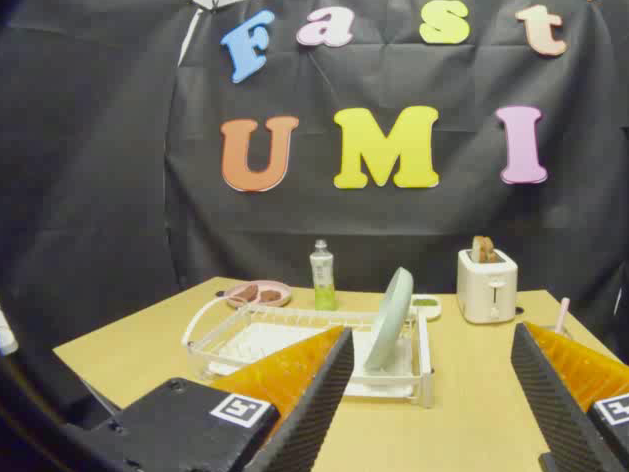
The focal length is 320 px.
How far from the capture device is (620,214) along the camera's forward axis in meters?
0.74

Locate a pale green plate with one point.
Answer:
(391, 318)

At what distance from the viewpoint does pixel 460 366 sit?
0.50m

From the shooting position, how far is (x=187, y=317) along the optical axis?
820mm

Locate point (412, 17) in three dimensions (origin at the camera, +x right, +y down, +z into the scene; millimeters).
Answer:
(279, -933, 900)

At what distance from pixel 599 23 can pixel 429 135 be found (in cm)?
97.7

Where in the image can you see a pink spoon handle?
(562, 314)

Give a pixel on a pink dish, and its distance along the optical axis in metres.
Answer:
[257, 294], 0.998 metres

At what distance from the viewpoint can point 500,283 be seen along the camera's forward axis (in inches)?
24.89

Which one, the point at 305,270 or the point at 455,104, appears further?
the point at 305,270

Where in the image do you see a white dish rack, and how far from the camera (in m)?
(257, 333), 0.714 m

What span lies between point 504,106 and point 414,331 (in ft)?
2.85

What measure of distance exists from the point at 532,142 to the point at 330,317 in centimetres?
88.4

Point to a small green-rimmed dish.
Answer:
[427,304]

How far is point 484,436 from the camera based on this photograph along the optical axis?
0.30 meters

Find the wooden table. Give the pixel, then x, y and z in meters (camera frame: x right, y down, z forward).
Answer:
[447,425], at (0.144, 0.304, 0.340)

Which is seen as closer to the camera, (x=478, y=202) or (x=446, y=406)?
(x=446, y=406)

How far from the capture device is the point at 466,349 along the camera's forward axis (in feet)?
1.84

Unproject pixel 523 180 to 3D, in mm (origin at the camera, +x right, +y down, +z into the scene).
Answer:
(663, -202, 864)

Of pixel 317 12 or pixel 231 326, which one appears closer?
pixel 231 326

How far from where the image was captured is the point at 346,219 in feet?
3.53

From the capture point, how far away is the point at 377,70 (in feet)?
3.20

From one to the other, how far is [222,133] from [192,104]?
256 mm
